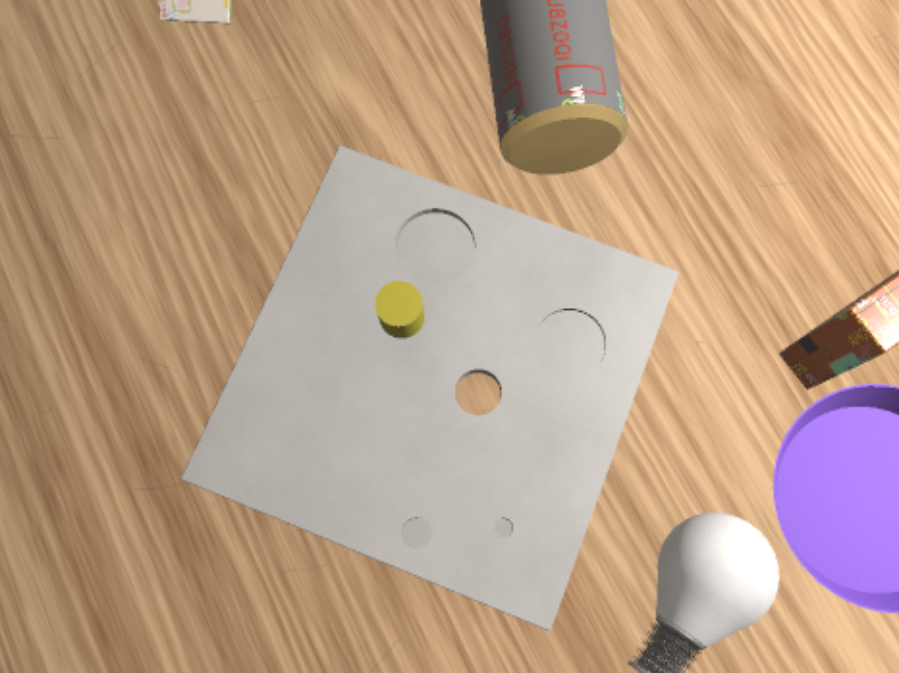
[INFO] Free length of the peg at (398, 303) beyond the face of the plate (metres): 0.023
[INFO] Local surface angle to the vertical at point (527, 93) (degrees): 54
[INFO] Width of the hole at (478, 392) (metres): 0.024
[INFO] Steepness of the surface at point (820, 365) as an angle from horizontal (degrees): 90
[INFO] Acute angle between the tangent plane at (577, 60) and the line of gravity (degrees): 79
